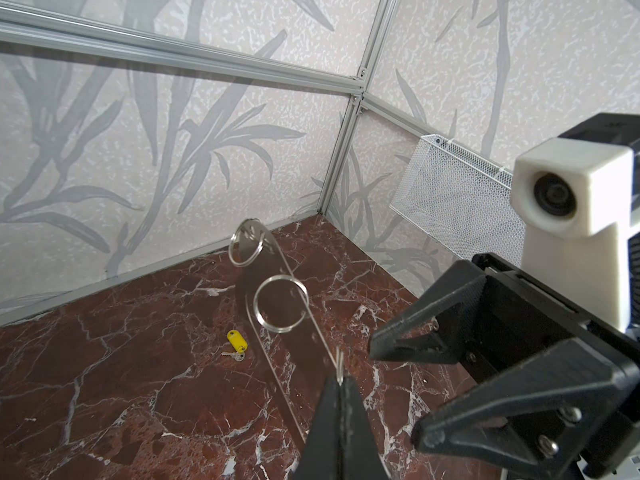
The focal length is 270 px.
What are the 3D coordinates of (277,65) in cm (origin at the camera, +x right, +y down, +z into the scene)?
(-8.2, -32.2, 53.6)

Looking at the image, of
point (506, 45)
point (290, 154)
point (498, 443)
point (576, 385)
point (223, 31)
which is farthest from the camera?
point (290, 154)

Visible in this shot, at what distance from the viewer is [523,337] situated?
13.5 centimetres

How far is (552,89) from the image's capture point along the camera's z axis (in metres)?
0.49

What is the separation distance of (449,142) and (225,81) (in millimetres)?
495

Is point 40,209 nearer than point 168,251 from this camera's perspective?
Yes

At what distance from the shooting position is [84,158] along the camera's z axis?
17.16 inches

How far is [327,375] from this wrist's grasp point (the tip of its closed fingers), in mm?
22

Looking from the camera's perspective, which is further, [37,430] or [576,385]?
[37,430]

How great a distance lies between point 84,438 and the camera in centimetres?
37.6

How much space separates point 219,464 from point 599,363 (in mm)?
454

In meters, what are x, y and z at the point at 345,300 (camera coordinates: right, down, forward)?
(0.068, 0.141, 0.673)

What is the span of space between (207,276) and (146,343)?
0.17 metres

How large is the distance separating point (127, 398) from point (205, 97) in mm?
472

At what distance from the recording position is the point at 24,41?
314 mm

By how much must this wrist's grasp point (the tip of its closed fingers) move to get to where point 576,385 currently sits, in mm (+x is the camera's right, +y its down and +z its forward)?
(91, 1, 1)

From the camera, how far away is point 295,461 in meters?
0.41

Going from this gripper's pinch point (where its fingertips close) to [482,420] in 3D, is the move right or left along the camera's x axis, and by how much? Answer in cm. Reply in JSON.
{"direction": "right", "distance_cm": 5.7}

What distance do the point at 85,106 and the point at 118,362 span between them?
35.8 centimetres

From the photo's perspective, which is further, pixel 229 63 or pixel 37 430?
pixel 229 63

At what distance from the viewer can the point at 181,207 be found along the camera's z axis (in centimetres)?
59.9

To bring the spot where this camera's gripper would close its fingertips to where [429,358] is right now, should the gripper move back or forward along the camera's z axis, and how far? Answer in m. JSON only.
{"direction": "forward", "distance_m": 0.071}

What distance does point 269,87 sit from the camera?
57.7 cm

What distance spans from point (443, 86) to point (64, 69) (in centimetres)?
68.6

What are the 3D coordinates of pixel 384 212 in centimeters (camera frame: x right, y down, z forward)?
(20.5, -8.0, 82.5)

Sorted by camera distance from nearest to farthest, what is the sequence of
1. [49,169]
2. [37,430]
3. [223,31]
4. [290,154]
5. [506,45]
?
1. [37,430]
2. [49,169]
3. [223,31]
4. [506,45]
5. [290,154]

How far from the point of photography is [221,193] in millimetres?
654
